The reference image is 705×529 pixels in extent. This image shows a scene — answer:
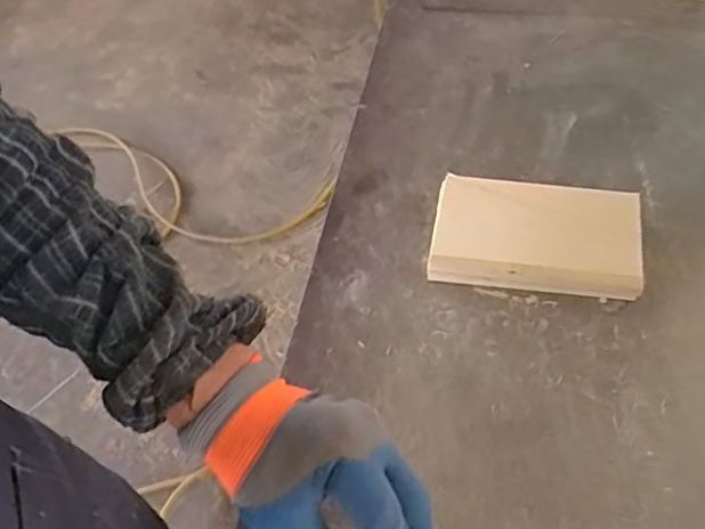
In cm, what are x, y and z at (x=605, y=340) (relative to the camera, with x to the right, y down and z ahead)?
(21.7, 6.5, 57.1)

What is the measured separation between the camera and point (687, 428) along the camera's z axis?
520 millimetres

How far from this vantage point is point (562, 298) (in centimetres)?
60.4

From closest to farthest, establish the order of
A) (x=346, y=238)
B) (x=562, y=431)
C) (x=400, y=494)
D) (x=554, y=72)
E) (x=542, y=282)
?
(x=400, y=494), (x=562, y=431), (x=542, y=282), (x=346, y=238), (x=554, y=72)

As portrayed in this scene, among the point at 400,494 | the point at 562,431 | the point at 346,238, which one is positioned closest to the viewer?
the point at 400,494

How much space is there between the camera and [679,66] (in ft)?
2.802

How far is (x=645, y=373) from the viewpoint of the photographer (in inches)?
21.75

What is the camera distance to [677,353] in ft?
1.864

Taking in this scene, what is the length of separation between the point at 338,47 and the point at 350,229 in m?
1.603

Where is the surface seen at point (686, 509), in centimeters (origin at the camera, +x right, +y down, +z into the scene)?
(24.2, 17.7, 48.2)

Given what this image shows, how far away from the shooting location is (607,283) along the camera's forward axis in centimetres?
58.4

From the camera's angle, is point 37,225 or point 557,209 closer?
point 37,225

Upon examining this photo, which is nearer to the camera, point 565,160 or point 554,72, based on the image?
point 565,160

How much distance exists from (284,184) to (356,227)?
3.905 ft

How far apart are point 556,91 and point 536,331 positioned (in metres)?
0.376

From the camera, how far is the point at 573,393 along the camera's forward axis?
1.779 feet

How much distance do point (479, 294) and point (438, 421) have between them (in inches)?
5.34

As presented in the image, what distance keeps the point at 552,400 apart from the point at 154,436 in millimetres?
1095

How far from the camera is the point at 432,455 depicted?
51.8 centimetres

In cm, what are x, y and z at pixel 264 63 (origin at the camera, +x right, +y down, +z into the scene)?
(-29.9, -68.0, 224.6)

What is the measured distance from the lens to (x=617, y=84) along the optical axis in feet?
2.577

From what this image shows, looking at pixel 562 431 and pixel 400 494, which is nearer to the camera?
pixel 400 494

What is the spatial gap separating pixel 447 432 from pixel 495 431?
3.8 cm
